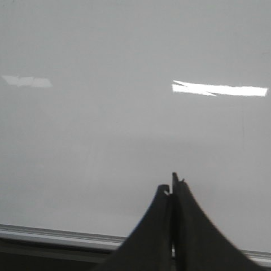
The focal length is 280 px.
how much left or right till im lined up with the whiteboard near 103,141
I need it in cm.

Left by 8.9 cm

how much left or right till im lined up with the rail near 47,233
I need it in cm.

Left by 16.8 cm

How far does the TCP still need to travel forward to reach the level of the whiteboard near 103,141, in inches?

Roughly 9.1 in

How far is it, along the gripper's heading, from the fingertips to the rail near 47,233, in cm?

Roughly 20.5 cm

